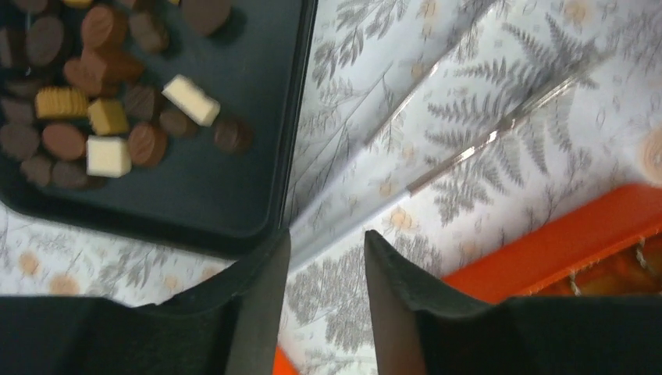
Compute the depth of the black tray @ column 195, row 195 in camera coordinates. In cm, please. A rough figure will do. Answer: Around 27 cm.
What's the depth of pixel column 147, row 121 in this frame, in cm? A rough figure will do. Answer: That's 26 cm.
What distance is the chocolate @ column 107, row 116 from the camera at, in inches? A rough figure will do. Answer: Roughly 10 in from the viewpoint.
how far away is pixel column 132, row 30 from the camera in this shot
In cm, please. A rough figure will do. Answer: Close to 23 cm.
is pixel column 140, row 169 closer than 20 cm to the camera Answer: No.
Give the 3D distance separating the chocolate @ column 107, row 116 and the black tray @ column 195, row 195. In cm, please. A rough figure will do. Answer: Close to 9 cm.
